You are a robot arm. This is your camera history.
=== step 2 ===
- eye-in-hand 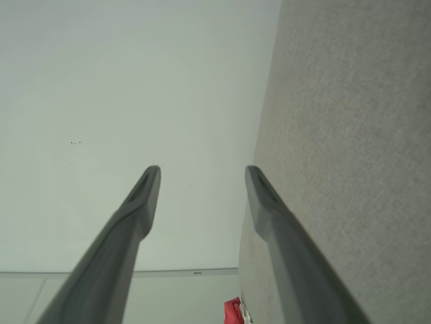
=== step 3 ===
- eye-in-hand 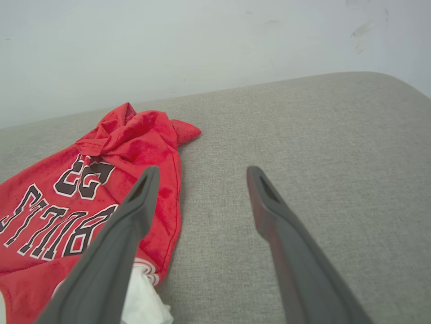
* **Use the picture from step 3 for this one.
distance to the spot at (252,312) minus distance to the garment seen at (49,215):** -0.06 m
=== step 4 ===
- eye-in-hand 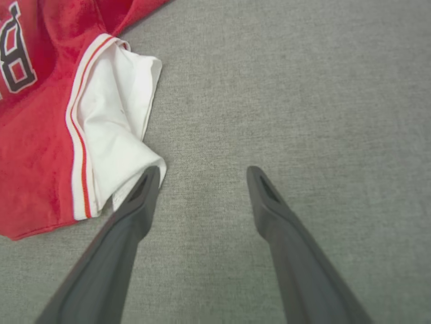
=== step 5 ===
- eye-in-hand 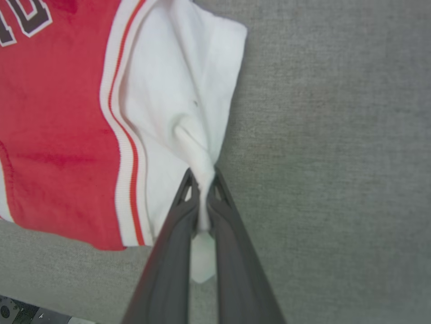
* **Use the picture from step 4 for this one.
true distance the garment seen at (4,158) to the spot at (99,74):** 0.10 m
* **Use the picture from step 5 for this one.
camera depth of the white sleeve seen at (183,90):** 0.10 m
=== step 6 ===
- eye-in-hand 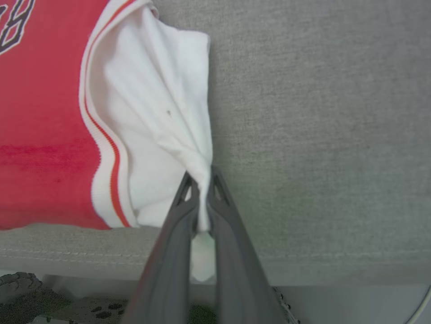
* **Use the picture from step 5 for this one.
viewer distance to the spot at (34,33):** 0.13 m
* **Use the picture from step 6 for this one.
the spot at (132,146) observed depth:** 0.12 m
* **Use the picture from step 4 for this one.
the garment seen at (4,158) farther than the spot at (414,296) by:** 0.03 m
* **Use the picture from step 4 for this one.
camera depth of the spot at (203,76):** 0.17 m
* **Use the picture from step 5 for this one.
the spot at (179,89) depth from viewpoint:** 0.10 m
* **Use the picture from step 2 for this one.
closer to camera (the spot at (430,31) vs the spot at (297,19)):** the spot at (430,31)
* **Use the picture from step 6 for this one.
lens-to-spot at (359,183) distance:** 0.12 m
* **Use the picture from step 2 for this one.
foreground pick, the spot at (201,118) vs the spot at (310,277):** the spot at (310,277)
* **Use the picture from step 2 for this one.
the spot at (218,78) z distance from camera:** 0.56 m
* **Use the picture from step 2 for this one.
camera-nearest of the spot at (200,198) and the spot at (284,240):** the spot at (284,240)
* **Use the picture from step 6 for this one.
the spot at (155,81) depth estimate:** 0.11 m
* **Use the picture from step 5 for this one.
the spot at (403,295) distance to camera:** 0.12 m
